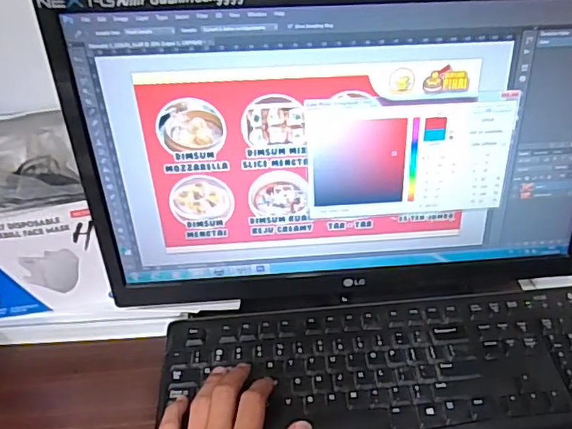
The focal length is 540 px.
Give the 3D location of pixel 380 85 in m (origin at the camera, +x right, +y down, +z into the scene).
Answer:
(0.073, -0.099, 0.412)

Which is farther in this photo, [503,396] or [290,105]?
[503,396]

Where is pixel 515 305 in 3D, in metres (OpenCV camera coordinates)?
(0.235, 0.093, 0.539)

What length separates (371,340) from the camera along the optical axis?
0.516 metres

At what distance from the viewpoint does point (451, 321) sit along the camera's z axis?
1.735 feet

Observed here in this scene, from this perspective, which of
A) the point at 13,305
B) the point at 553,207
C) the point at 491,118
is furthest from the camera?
the point at 13,305

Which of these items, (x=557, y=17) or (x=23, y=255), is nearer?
(x=557, y=17)

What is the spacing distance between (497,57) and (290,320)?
12.01 inches

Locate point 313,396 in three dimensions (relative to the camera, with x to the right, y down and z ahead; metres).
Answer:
(0.025, 0.160, 0.474)

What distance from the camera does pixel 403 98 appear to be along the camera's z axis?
41.7 cm

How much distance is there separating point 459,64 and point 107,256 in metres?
0.333

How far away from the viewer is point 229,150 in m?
0.437

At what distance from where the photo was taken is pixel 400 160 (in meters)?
0.445

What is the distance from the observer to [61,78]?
40.1 cm

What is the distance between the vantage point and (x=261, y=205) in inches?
18.22

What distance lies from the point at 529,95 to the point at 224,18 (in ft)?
0.794

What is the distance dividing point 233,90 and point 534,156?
0.258 meters

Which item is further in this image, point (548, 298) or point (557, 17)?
point (548, 298)

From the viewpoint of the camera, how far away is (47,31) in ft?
1.264

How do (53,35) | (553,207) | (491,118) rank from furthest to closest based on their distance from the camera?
(553,207) → (491,118) → (53,35)

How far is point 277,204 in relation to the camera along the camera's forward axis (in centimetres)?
46.3

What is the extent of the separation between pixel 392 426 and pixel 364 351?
75 millimetres

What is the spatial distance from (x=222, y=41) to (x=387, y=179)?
0.569 feet
